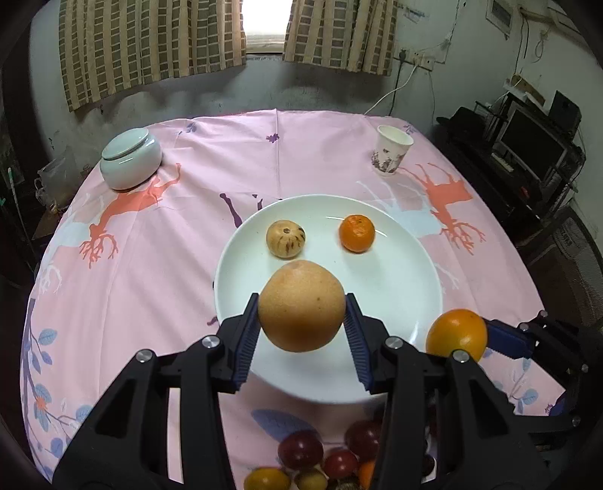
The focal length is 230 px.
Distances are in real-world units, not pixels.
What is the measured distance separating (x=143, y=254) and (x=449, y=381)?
343 mm

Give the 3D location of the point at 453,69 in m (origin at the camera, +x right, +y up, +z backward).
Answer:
(0.839, 0.933, -0.801)

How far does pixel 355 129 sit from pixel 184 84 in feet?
2.651

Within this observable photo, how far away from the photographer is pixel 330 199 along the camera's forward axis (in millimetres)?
315

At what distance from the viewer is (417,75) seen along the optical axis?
85.5cm

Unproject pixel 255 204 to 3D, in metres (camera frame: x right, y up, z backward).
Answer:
(-0.065, 0.049, -0.325)

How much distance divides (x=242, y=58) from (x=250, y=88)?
0.152 meters

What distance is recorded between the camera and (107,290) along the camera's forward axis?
22.4 centimetres

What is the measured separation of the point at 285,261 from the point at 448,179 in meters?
0.394

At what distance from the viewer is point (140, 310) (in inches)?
8.61

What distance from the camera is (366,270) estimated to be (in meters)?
0.278

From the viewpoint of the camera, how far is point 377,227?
307 millimetres

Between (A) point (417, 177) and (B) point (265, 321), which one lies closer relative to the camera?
(B) point (265, 321)

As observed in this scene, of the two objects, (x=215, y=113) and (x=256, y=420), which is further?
(x=215, y=113)

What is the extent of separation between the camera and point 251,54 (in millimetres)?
732

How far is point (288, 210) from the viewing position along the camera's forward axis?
301 millimetres

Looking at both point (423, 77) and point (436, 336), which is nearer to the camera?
point (436, 336)

